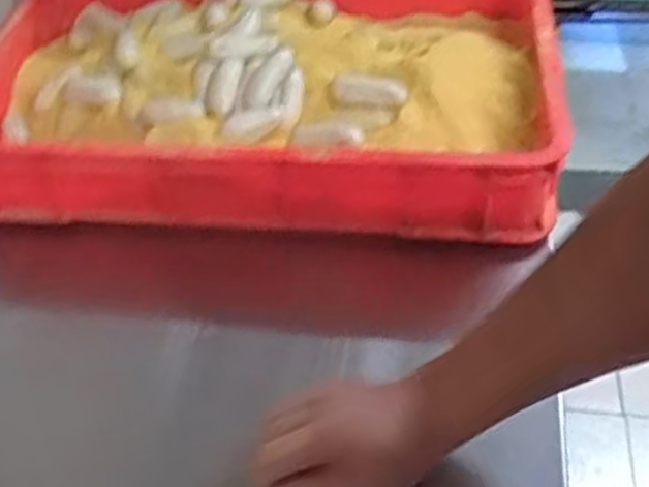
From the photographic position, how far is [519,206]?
2.430ft

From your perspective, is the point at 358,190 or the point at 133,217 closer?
the point at 358,190

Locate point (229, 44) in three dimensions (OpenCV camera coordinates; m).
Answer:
(-0.100, -0.210, 0.864)

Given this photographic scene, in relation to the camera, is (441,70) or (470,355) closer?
(470,355)

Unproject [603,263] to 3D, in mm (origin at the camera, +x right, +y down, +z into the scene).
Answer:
(161, 11, 488)

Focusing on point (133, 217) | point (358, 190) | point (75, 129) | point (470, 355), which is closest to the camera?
point (470, 355)

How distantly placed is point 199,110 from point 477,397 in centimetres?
42.9

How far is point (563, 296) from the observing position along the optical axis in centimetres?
50.7

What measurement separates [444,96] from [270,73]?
0.18 m

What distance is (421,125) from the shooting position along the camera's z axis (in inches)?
31.60

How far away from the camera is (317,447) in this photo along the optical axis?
55.2cm

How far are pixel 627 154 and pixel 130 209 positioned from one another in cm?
198.6

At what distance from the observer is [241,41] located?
2.855 ft

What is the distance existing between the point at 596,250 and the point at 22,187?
0.55m

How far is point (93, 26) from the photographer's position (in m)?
1.07

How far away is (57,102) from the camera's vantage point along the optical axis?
35.38 inches

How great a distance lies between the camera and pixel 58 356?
0.71 meters

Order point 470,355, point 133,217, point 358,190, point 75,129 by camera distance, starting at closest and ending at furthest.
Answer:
point 470,355
point 358,190
point 133,217
point 75,129

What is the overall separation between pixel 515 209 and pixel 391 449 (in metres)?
0.28

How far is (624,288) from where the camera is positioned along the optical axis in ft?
1.59

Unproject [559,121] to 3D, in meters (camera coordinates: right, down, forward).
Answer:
(0.203, -0.106, 0.722)

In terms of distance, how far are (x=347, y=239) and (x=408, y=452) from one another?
26.5cm

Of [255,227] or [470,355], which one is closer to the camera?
[470,355]
